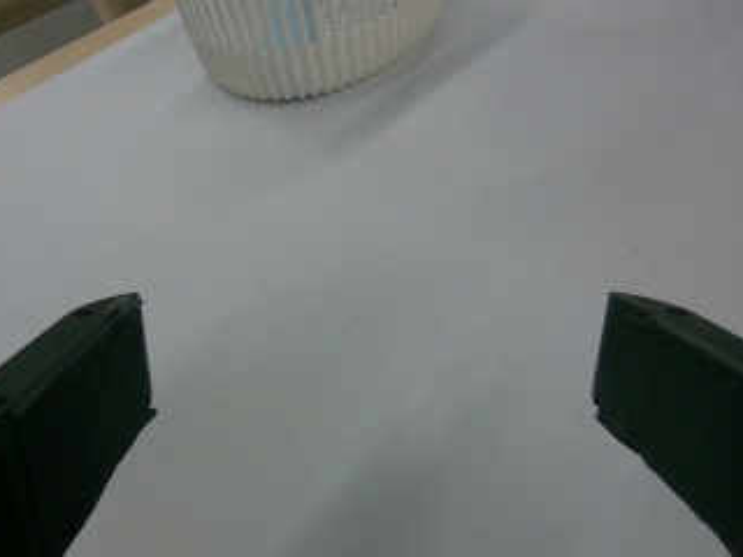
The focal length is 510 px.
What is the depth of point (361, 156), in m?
0.243
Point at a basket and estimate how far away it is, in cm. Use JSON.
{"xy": [316, 45], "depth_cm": 24.6}
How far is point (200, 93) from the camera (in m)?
0.301
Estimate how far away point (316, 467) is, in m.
0.154
